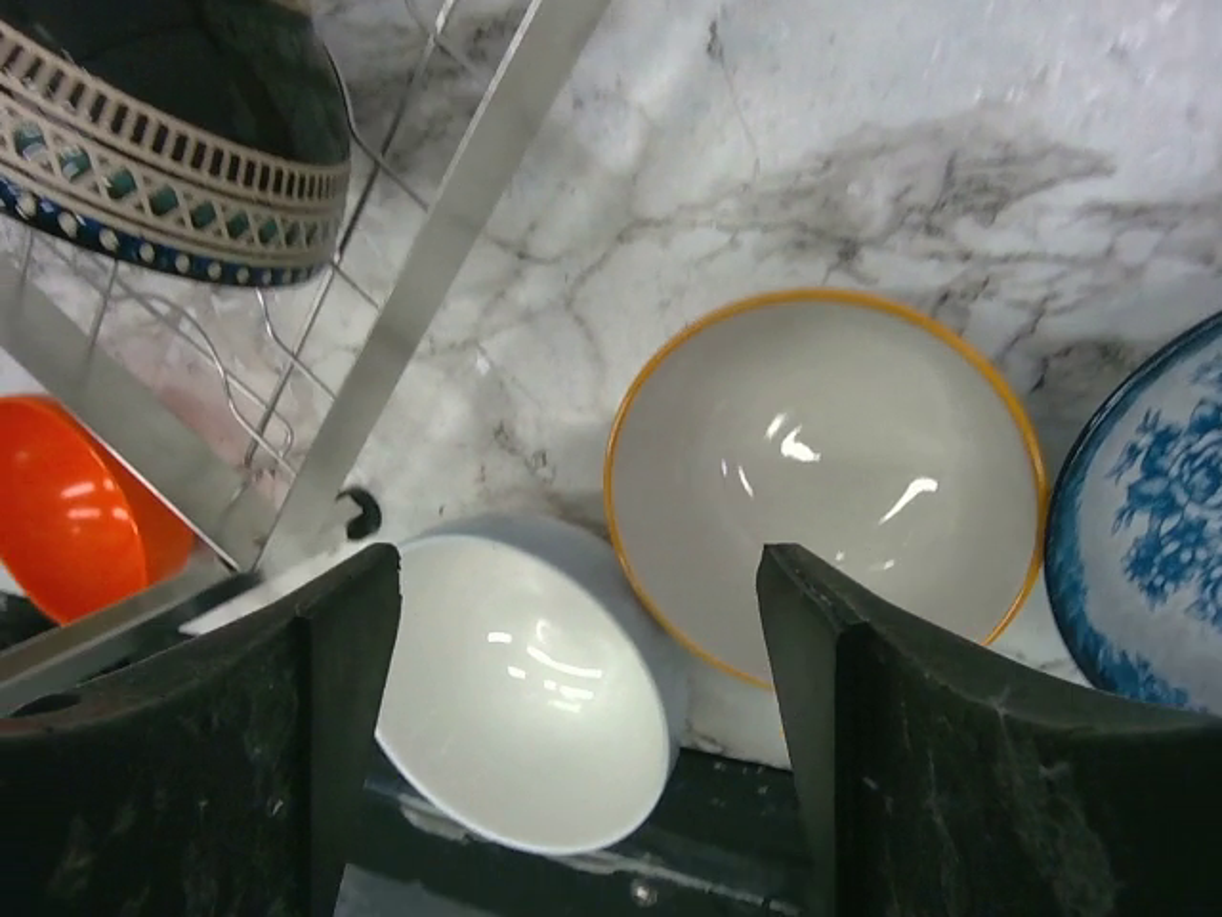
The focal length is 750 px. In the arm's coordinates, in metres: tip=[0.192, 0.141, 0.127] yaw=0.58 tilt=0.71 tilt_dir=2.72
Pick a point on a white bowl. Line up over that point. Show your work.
White bowl: at (829, 421)
Going straight down, the gripper lands at: (713, 438)
Gap right in the picture: about 0.033 m
Gap up in the picture: about 0.007 m
Picture right, in the arm's axes = (cos(yaw), sin(yaw)) = (cos(0.58), sin(0.58)) = (0.836, 0.548)
Picture up, in the arm's axes = (-sin(yaw), cos(yaw)) = (-0.548, 0.836)
Move = gap right * picture right + gap up * picture up = 0.033 * (0.836, 0.548) + 0.007 * (-0.548, 0.836) = (0.024, 0.024) m
New position = tip + move = (0.192, 0.141) + (0.024, 0.024) = (0.216, 0.165) m
Length of the move = sqrt(0.024^2 + 0.024^2) = 0.034 m
Lined up before moving (within 0.02 m)? 0.034 >= 0.02, so no
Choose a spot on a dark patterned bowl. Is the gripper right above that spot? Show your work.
Dark patterned bowl: at (176, 128)
Going straight down, the gripper lands at: (713, 438)
Gap right in the picture: about -0.098 m
Gap up in the picture: about 0.084 m
Picture right, in the arm's axes = (cos(yaw), sin(yaw)) = (cos(0.58), sin(0.58)) = (0.836, 0.548)
Picture up, in the arm's axes = (-sin(yaw), cos(yaw)) = (-0.548, 0.836)
Move = gap right * picture right + gap up * picture up = -0.098 * (0.836, 0.548) + 0.084 * (-0.548, 0.836) = (-0.128, 0.017) m
New position = tip + move = (0.192, 0.141) + (-0.128, 0.017) = (0.064, 0.158) m
Length of the move = sqrt((-0.128)^2 + 0.017^2) = 0.129 m
Lined up (within 0.02 m)? 0.129 >= 0.02, so no
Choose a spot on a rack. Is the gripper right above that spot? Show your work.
Rack: at (222, 476)
Going straight down, the gripper lands at: (713, 438)
Gap right in the picture: about -0.179 m
Gap up in the picture: about -0.026 m
Picture right, in the arm's axes = (cos(yaw), sin(yaw)) = (cos(0.58), sin(0.58)) = (0.836, 0.548)
Picture up, in the arm's axes = (-sin(yaw), cos(yaw)) = (-0.548, 0.836)
Move = gap right * picture right + gap up * picture up = -0.179 * (0.836, 0.548) + (-0.026) * (-0.548, 0.836) = (-0.135, -0.120) m
New position = tip + move = (0.192, 0.141) + (-0.135, -0.120) = (0.057, 0.021) m
Length of the move = sqrt((-0.135)^2 + (-0.120)^2) = 0.181 m
Lined up (within 0.02 m)? 0.181 >= 0.02, so no
